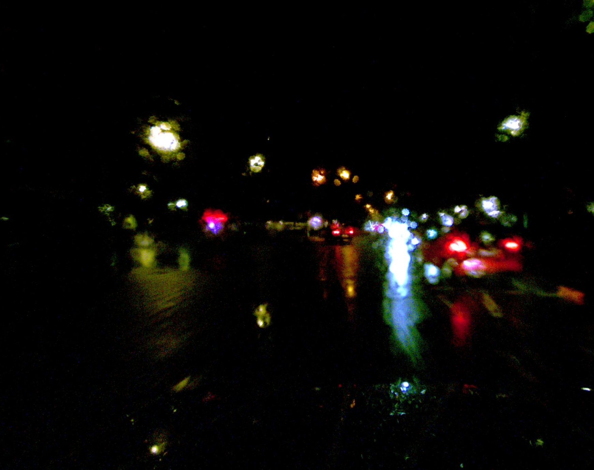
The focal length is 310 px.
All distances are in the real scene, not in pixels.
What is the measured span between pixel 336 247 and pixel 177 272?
1007 centimetres

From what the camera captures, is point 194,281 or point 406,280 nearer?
point 406,280

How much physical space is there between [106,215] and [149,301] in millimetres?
5432

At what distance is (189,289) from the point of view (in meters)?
8.66

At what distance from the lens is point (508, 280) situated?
6.17 meters

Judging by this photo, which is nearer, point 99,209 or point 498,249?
point 498,249

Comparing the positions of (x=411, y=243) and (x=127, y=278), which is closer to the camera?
(x=127, y=278)

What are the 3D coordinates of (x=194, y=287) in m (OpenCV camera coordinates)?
(-2.68, 1.40, 8.98)

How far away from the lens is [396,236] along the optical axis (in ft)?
86.2

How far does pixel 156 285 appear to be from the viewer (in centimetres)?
942

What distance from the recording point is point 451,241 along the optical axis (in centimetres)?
707

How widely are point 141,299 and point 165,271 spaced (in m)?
5.70

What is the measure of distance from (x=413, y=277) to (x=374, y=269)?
1878 mm

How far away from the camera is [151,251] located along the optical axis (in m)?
23.7

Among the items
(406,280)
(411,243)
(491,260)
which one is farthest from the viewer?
(411,243)

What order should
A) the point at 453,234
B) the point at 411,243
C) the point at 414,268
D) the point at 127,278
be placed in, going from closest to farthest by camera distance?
the point at 453,234, the point at 414,268, the point at 127,278, the point at 411,243

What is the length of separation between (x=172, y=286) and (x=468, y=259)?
7758mm

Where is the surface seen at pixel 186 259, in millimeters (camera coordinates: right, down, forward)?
(-5845, 1306, 18210)

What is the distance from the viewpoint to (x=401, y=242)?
21.0 meters

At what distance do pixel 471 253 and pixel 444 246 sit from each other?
1.02m

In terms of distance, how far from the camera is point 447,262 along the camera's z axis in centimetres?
670

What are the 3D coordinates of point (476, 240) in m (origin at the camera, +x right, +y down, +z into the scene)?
(3.98, 0.12, 6.38)

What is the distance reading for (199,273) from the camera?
1186cm
